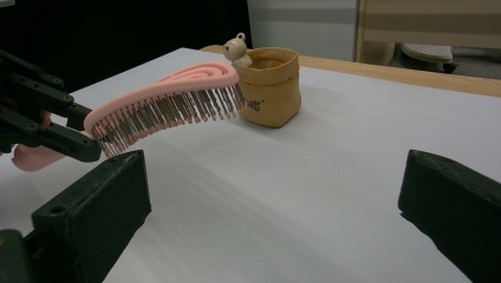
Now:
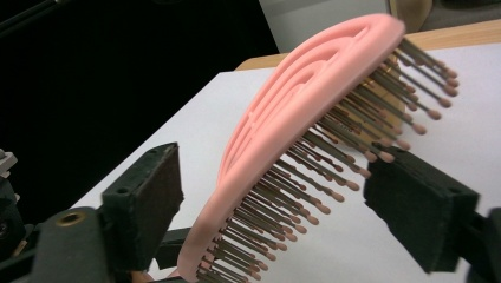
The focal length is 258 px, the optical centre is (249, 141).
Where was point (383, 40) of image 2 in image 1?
moved
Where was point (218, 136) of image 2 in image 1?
hidden
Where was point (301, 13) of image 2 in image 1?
[282, 25]
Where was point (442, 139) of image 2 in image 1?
[315, 130]
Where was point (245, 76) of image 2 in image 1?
[201, 55]
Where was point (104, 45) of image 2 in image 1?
out of view
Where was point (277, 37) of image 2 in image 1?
[255, 39]
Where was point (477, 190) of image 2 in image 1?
[317, 163]
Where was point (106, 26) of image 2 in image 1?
out of view
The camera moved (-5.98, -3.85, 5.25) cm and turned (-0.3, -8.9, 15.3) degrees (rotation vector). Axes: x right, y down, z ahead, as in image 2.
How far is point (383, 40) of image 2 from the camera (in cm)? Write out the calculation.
Same point in image 1: it moved, so can't triangulate
Depth ≈ 6.3 cm
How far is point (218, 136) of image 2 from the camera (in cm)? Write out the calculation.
Same point in image 1: hidden, so can't triangulate
Depth ≈ 43.0 cm
